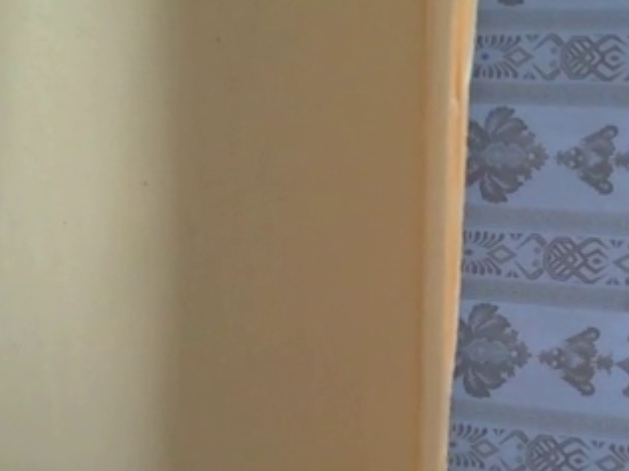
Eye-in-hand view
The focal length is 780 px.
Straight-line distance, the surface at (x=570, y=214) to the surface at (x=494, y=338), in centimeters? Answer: 10.3
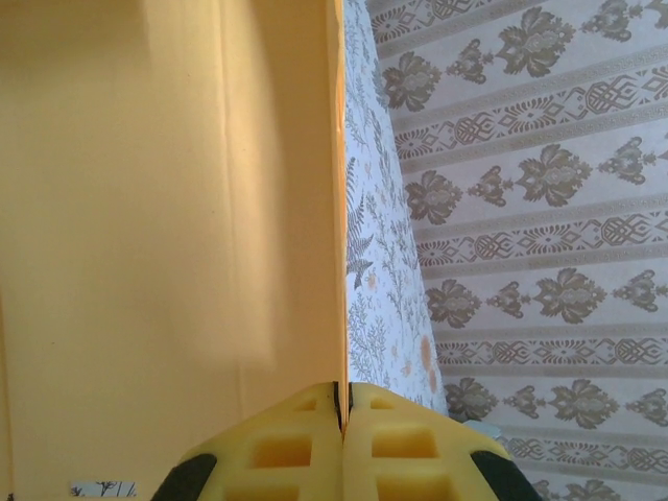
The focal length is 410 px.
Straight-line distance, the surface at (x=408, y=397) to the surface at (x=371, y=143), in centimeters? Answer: 25.9
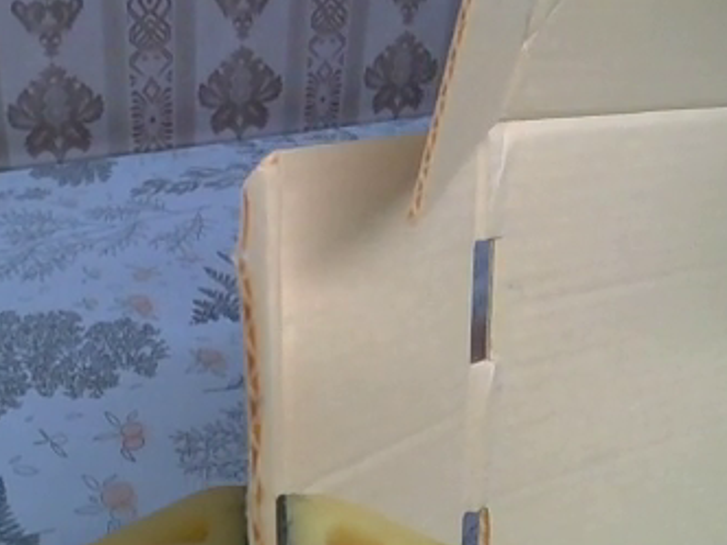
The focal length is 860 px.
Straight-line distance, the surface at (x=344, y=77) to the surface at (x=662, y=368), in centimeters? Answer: 55.7
